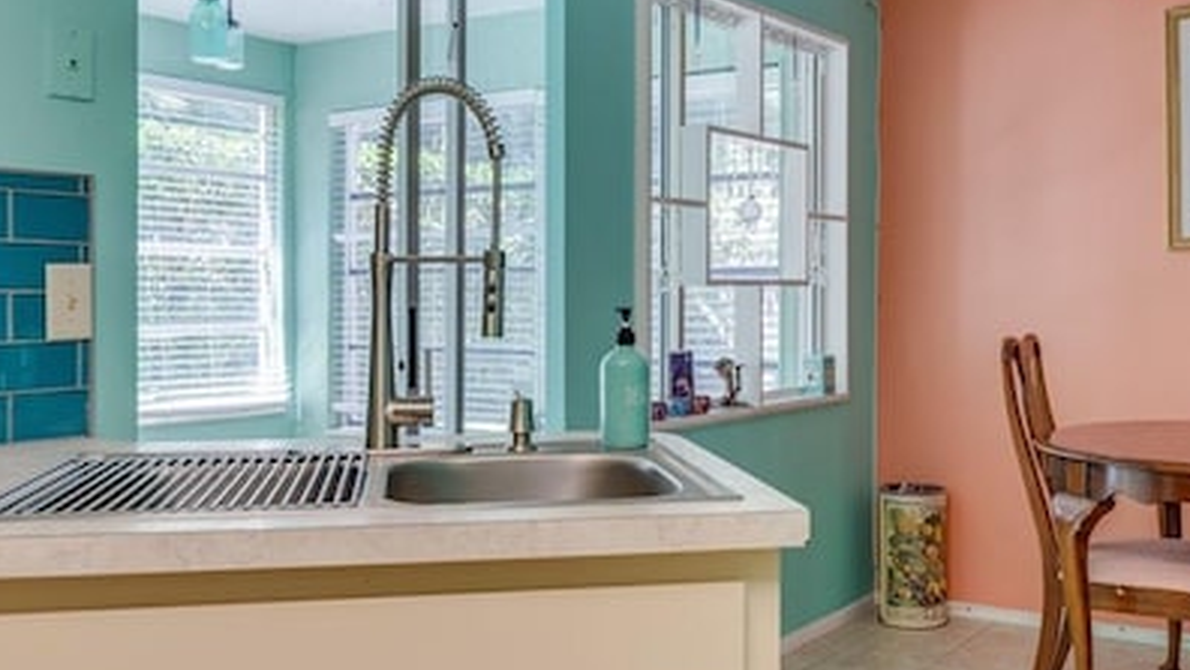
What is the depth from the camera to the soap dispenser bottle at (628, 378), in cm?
186.7
